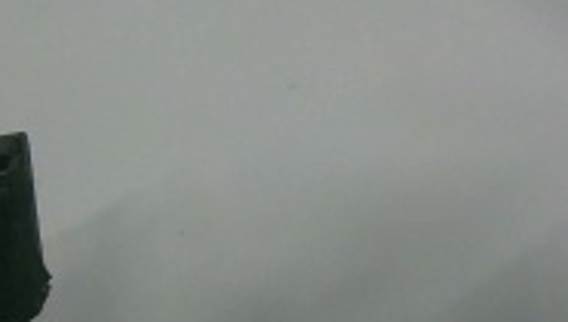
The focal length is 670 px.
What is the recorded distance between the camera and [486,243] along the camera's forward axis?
0.427 feet

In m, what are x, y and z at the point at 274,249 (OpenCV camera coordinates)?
(-0.002, 0.017, 0.132)

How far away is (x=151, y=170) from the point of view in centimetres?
14.5

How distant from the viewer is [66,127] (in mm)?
154

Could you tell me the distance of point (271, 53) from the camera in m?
0.16

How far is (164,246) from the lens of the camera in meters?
0.13

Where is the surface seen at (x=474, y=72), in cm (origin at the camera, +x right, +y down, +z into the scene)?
(4.5, -2.1, 15.7)

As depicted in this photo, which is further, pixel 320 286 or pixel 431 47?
pixel 431 47

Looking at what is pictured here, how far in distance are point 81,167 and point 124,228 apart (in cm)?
2.0

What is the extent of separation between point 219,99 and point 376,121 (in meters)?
0.04

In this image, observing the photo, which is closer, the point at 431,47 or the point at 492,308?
the point at 492,308

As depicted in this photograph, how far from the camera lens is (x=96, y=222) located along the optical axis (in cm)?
13.8

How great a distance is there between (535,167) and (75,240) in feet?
0.32

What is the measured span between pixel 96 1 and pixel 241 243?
0.09m

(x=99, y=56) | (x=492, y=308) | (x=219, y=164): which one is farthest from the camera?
(x=99, y=56)

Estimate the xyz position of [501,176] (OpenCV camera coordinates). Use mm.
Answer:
(46, 3, 139)

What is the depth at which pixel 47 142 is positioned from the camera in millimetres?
151

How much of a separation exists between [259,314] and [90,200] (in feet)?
0.15

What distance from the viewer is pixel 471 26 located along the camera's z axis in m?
0.17

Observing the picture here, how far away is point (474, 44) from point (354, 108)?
0.119 feet

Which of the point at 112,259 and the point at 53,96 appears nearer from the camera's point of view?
the point at 112,259

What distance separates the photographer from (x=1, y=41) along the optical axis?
0.565 ft

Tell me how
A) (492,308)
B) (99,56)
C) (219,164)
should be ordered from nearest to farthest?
(492,308) → (219,164) → (99,56)
